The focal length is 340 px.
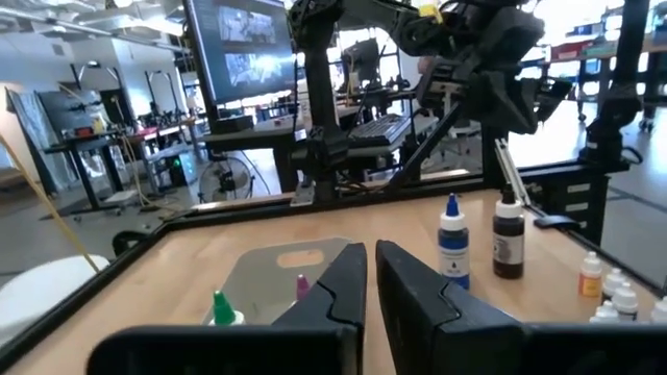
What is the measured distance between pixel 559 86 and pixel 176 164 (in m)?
4.62

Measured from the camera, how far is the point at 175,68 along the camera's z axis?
4.99m

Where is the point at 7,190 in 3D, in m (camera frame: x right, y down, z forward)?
(-4.837, -0.021, 4.926)

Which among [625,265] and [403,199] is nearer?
[625,265]

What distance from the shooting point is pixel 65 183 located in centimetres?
471.5

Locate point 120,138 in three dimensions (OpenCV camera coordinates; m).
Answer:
(-2.520, -0.625, 3.912)

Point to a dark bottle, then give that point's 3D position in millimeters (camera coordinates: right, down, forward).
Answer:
(509, 239), at (204, 56, 397)

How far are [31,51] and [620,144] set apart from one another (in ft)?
18.77

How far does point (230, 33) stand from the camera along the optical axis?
1.24 meters

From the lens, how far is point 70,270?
115.8 cm

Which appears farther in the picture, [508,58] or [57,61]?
[57,61]

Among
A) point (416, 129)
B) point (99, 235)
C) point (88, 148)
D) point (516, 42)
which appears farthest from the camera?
point (88, 148)

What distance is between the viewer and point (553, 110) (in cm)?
41.4

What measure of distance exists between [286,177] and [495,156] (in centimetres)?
69.4

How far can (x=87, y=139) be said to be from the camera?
371.0 centimetres

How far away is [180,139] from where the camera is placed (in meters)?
4.63

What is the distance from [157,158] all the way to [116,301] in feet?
13.78

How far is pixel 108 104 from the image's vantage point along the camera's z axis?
4.03m
